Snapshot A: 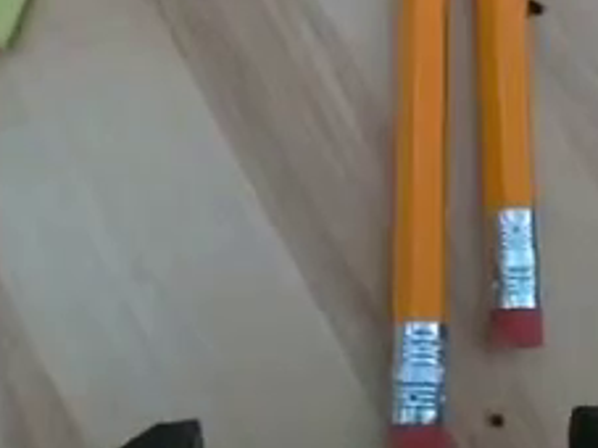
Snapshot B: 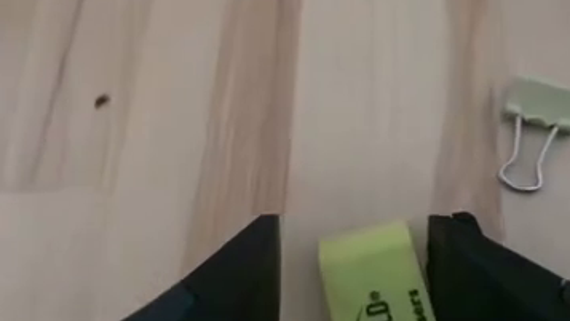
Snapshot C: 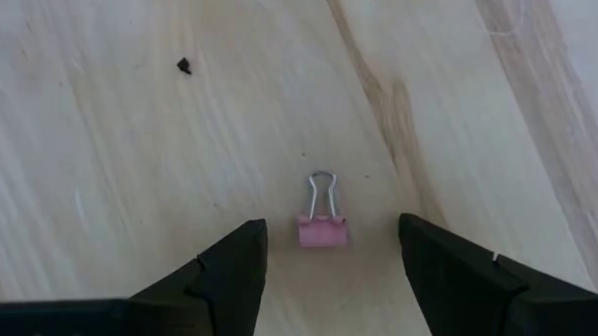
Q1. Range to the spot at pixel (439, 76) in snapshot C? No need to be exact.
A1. 0.10 m.

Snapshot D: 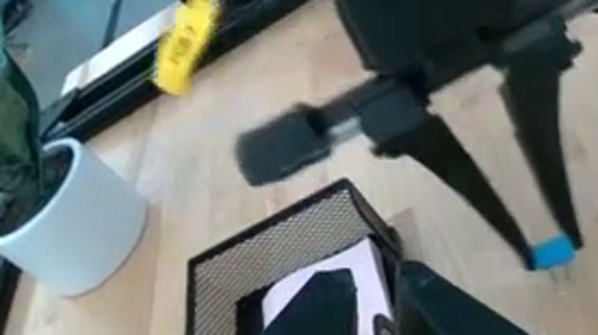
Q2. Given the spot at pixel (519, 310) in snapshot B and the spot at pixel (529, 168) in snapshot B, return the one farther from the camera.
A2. The spot at pixel (529, 168) in snapshot B is further away.

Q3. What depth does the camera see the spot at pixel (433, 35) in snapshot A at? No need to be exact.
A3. I'd estimate 0.12 m.

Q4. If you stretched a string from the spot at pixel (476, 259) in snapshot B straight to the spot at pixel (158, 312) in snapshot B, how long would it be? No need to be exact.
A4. It comes to 0.05 m.

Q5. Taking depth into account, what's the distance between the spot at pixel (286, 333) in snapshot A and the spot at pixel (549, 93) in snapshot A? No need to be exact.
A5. Just about 0.05 m.

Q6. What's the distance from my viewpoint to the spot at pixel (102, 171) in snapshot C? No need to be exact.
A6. 0.11 m, roughly.

